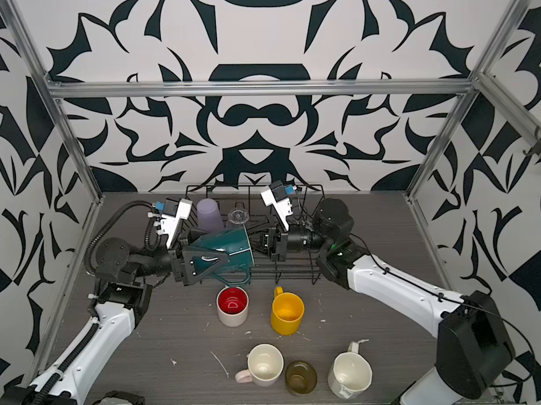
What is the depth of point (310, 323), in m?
0.903
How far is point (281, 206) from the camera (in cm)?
64.3
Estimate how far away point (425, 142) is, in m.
1.124
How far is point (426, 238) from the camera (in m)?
1.157
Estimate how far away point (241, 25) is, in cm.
84.1
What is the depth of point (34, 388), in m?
0.422
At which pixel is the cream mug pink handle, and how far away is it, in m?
(265, 366), 0.834 m
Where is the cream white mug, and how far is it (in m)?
(350, 374), 0.824 m
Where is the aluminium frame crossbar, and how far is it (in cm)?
(242, 88), 95.4 cm
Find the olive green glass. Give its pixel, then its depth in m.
(301, 377), 0.822 m
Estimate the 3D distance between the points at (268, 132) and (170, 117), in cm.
31.6
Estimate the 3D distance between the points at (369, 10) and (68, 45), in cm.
77.6
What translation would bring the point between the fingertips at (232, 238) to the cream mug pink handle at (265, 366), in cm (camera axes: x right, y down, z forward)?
7.7, 32.8, 16.5
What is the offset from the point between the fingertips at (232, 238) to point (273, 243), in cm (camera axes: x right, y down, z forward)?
8.1, 1.1, -1.6
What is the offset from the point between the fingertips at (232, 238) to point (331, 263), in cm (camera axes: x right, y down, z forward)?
18.8, 4.7, -3.5
